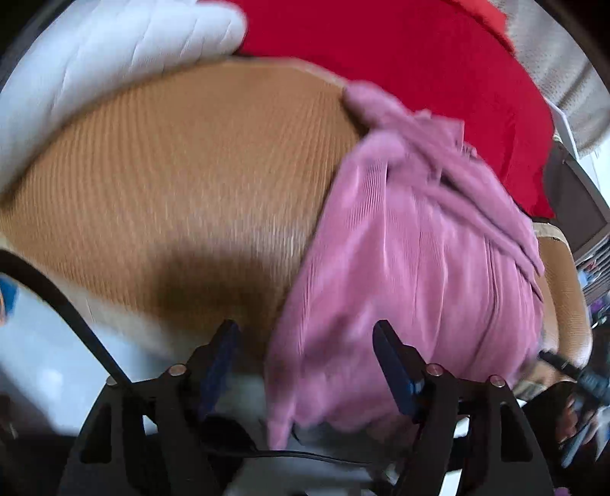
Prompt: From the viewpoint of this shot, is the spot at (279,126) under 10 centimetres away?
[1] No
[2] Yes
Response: 1

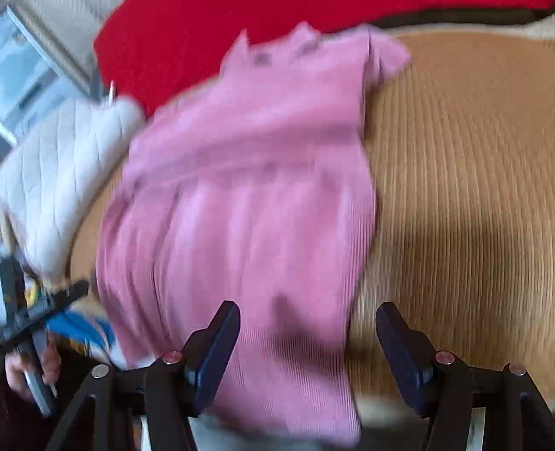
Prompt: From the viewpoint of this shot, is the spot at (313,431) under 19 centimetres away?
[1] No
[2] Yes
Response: 2

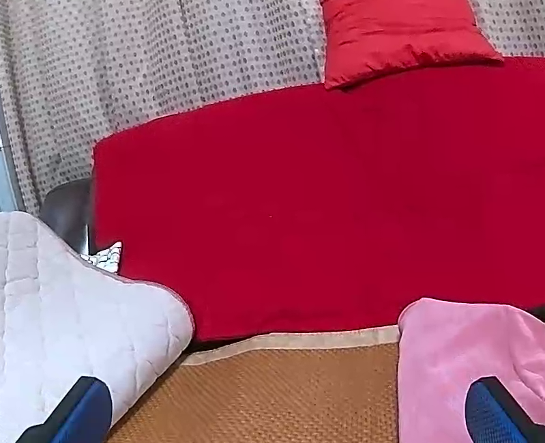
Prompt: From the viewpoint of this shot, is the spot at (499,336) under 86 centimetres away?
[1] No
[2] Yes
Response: 2

